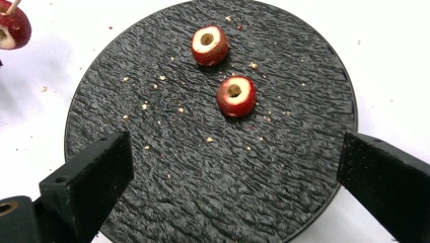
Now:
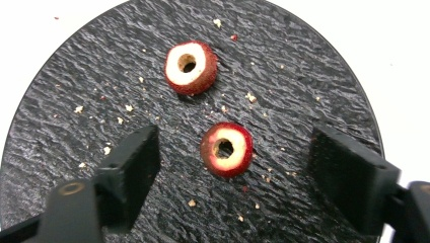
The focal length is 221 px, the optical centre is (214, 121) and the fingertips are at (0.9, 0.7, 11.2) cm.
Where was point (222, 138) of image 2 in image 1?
[233, 84]
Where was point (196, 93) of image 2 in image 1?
[213, 63]
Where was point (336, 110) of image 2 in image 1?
[316, 66]
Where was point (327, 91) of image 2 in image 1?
[308, 55]
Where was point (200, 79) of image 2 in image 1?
[216, 48]
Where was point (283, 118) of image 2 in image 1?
[278, 79]
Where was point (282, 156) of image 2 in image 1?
[279, 102]
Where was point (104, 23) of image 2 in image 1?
[148, 23]
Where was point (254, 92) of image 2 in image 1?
[255, 62]
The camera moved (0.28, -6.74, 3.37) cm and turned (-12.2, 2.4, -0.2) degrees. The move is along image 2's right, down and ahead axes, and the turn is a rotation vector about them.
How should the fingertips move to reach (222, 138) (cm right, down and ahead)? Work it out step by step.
In image 1: (233, 84)
Lens distortion: small
Corrected for the turn = (233, 84) rotated by (12.2, -2.4, 0.2) degrees = (225, 33)
Parallax in y = 33 - 138 = -105 px
Pixels from centre = 33 - 121 = -88 px
Depth = (focal length · move down - pixels from centre · move ahead) / parallax = (221 · (-6.74) - (-88) · 3.37) / (-105) = (-1489.54 - (-296.56)) / (-105) = -1192.98 / (-105) = 11.4 cm
Right of the camera = (x - centre x) · depth / focal length = (222 - 214) · 11.4 / 221 = 0.4 cm
Down from the camera = (y - centre y) · depth / focal length = (138 - 121) · 11.4 / 221 = 0.9 cm
Offset = (right, down, depth) - fingertips = (0.4, 0.9, 11.4) - (0.9, 0.7, 11.2) = (-0.5, 0.2, 0.2) cm
Between the fingers? yes
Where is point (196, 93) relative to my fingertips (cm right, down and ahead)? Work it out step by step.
In image 1: (213, 63)
Lens distortion: small
Corrected for the turn = (213, 63) rotated by (12.2, -2.4, 0.2) degrees = (204, 9)
Parallax in y = 9 - 93 = -84 px
Pixels from centre = 9 - 121 = -112 px
Depth = (focal length · move down - pixels from centre · move ahead) / parallax = (221 · (-6.74) - (-112) · 3.37) / (-84) = (-1489.54 - (-377.44)) / (-84) = -1112.1 / (-84) = 13.2 cm
Right of the camera = (x - centre x) · depth / focal length = (196 - 214) · 13.2 / 221 = -1.1 cm
Down from the camera = (y - centre y) · depth / focal length = (93 - 121) · 13.2 / 221 = -1.7 cm
Offset = (right, down, depth) - fingertips = (-1.1, -1.7, 13.2) - (0.9, 0.7, 11.2) = (-2.0, -2.4, 2.0) cm
Between the fingers? no
